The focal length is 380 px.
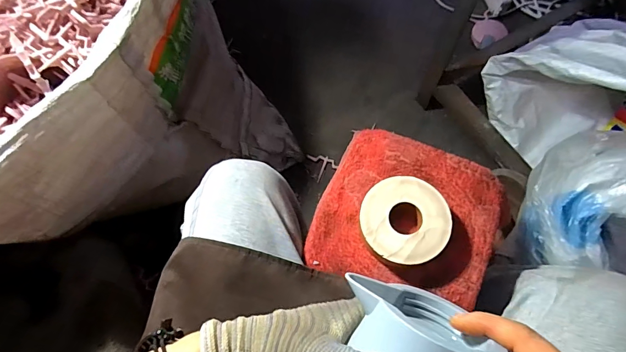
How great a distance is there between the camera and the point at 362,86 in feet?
3.18

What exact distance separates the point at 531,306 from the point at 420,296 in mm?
193

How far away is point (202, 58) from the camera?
27.53 inches

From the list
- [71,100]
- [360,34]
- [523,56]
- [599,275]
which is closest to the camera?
[599,275]

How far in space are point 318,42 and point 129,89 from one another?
55.5cm

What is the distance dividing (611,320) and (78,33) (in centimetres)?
69.8

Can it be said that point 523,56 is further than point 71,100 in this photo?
Yes

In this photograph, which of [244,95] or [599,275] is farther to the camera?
[244,95]

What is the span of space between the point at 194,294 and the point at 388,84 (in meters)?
0.76

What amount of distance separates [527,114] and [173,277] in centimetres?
81.2

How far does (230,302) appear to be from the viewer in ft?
1.21

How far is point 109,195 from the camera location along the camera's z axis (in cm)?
58.3

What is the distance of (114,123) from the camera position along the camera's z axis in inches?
19.83

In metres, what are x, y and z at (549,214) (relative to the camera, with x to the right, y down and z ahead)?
(0.309, 0.051, 0.493)

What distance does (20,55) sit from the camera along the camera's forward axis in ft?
1.59

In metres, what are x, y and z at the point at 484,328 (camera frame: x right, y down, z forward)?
(0.110, 0.098, 0.242)

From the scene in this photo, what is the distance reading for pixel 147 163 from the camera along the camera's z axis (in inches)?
23.93

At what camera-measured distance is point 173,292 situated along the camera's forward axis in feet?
1.27

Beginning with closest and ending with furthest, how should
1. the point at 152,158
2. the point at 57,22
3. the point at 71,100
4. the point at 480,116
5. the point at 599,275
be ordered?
the point at 599,275 < the point at 71,100 < the point at 57,22 < the point at 152,158 < the point at 480,116

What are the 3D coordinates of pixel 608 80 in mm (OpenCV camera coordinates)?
(495, -161, 632)

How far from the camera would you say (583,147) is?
55.3cm

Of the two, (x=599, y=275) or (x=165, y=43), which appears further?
(x=165, y=43)

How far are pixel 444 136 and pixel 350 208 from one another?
0.58 metres
